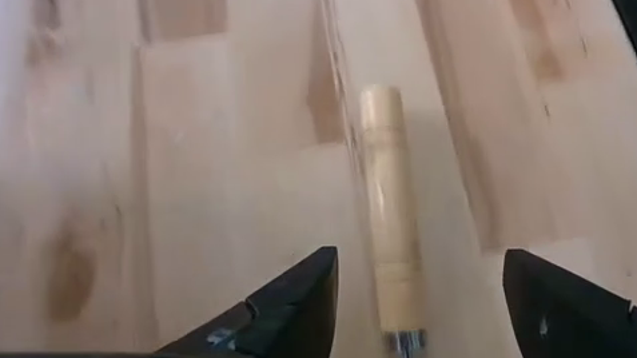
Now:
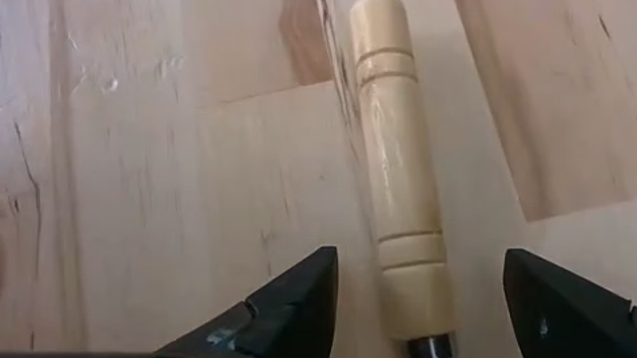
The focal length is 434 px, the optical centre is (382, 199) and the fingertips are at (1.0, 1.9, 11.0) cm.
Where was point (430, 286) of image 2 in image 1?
[412, 292]
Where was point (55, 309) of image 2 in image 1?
[132, 303]
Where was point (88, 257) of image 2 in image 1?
[158, 266]
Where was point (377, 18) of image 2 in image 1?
[380, 103]
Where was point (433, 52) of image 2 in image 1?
[420, 124]
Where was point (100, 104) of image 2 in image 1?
[170, 150]
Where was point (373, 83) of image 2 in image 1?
[375, 149]
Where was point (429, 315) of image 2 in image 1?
[409, 316]
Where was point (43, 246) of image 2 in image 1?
[123, 256]
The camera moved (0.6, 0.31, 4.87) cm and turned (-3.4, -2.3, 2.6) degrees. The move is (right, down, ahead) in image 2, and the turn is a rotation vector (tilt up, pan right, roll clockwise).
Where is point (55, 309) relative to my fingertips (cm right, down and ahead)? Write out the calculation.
In image 1: (132, 303)
Lens distortion: small
With the camera's turn undone = (132, 303) rotated by (3.4, 2.3, -2.6) degrees = (162, 285)
Shift in x = 162 - 55 = 107 px
Pixels from centre = 162 - 382 = -220 px
Depth = (focal length × move right - pixels from centre × move ahead) / shift = (434 × 0.6 - (-220) × 4.87) / 107 = (260.4 - (-1071.4)) / 107 = 1331.8 / 107 = 12.4 cm
Right of the camera ≈ -9.5 cm
Down from the camera ≈ 3.2 cm
From the fingertips = (right, down, depth) - fingertips = (-9.5, 3.2, 12.4) - (1.0, 1.9, 11.0) = (-10.5, 1.3, 1.4) cm
Between the fingers? no
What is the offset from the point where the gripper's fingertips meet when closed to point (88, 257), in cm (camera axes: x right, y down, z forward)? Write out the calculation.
In image 1: (158, 266)
Lens distortion: small
With the camera's turn undone = (158, 266) rotated by (3.4, 2.3, -2.6) degrees = (184, 248)
Shift in x = 184 - 88 = 96 px
Pixels from centre = 184 - 382 = -198 px
Depth = (focal length × move right - pixels from centre × move ahead) / shift = (434 × 0.6 - (-198) × 4.87) / 96 = (260.4 - (-964.26)) / 96 = 1224.66 / 96 = 12.8 cm
Right of the camera = (x - centre x) × depth / focal length = (88 - 382) × 12.8 / 434 = -8.7 cm
Down from the camera = (y - centre y) × depth / focal length = (257 - 199) × 12.8 / 434 = 1.7 cm
From the fingertips = (right, down, depth) - fingertips = (-8.7, 1.7, 12.8) - (1.0, 1.9, 11.0) = (-9.7, -0.2, 1.8) cm
Between the fingers? no
